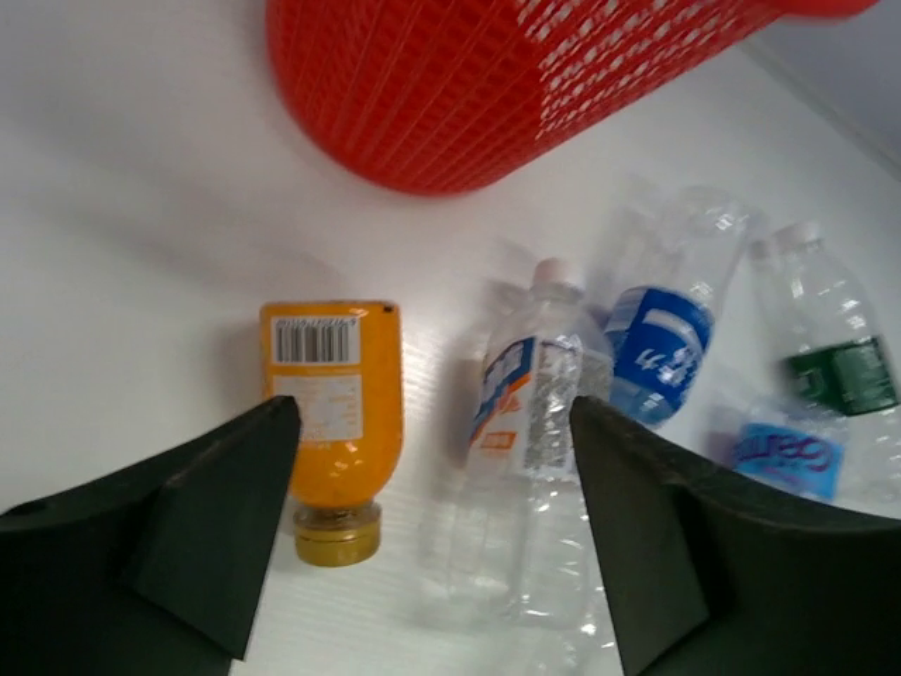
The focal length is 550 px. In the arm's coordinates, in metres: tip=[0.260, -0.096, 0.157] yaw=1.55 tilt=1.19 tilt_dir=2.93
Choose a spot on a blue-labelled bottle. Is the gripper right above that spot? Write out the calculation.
Blue-labelled bottle: at (662, 323)
Spot straight below the gripper: (343, 435)
Error right in the picture: about 0.190 m
Error up in the picture: about 0.074 m
Picture right, in the arm's axes = (cos(yaw), sin(yaw)) = (cos(1.55), sin(1.55)) = (0.021, 1.000)
Picture up, in the arm's axes = (-sin(yaw), cos(yaw)) = (-1.000, 0.021)
Move = error right * picture right + error up * picture up = 0.190 * (0.021, 1.000) + 0.074 * (-1.000, 0.021) = (-0.070, 0.192) m
Goal = tip + move = (0.260, -0.096) + (-0.070, 0.192) = (0.190, 0.096) m
Length of the move = sqrt((-0.070)^2 + 0.192^2) = 0.204 m
Lined up (within 0.02 m)? 0.204 >= 0.02, so no
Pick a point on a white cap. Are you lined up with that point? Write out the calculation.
White cap: at (555, 271)
Spot straight below the gripper: (343, 435)
Error right in the picture: about 0.123 m
Error up in the picture: about 0.101 m
Picture right, in the arm's axes = (cos(yaw), sin(yaw)) = (cos(1.55), sin(1.55)) = (0.021, 1.000)
Picture up, in the arm's axes = (-sin(yaw), cos(yaw)) = (-1.000, 0.021)
Move = error right * picture right + error up * picture up = 0.123 * (0.021, 1.000) + 0.101 * (-1.000, 0.021) = (-0.098, 0.125) m
Goal = tip + move = (0.260, -0.096) + (-0.098, 0.125) = (0.162, 0.029) m
Length of the move = sqrt((-0.098)^2 + 0.125^2) = 0.159 m
Lined up (within 0.02 m)? 0.159 >= 0.02, so no
